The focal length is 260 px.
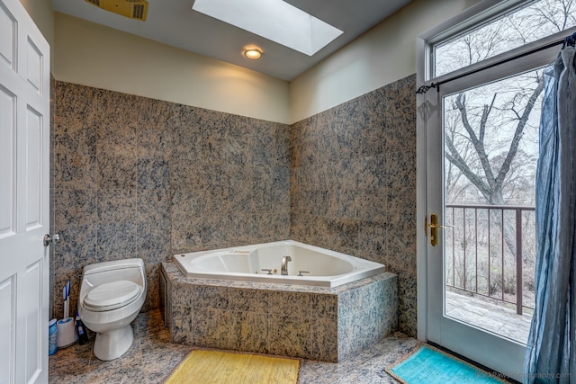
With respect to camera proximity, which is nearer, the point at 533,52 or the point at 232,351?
the point at 533,52

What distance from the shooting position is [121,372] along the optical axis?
1.72 m

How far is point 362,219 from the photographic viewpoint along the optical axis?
258 centimetres

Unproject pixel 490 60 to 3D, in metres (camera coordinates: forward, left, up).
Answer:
(1.70, -1.32, 0.85)

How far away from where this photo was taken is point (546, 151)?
1400 millimetres

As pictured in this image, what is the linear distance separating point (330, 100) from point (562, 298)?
2.42 meters

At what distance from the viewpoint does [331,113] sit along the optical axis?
2914 millimetres

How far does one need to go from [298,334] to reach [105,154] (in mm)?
2274

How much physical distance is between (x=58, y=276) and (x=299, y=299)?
2.03 m

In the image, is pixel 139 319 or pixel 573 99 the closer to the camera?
pixel 573 99

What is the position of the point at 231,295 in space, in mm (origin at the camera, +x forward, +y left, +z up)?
(1961, 420, -773)

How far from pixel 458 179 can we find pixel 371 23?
5.23 ft

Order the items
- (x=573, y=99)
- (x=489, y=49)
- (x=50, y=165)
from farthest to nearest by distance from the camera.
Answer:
(x=50, y=165) → (x=489, y=49) → (x=573, y=99)

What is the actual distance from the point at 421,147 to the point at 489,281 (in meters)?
1.05

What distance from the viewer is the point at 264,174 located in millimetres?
3312

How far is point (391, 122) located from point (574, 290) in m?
1.58

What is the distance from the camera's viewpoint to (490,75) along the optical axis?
1.71 m

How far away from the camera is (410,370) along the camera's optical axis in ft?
5.68

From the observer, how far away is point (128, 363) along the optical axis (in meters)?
1.82

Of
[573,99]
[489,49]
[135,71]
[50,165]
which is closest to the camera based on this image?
[573,99]

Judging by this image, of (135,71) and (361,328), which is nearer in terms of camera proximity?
(361,328)

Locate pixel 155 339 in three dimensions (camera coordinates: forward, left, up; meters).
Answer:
(2.10, 1.06, -1.18)

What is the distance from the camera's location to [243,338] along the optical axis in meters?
1.95
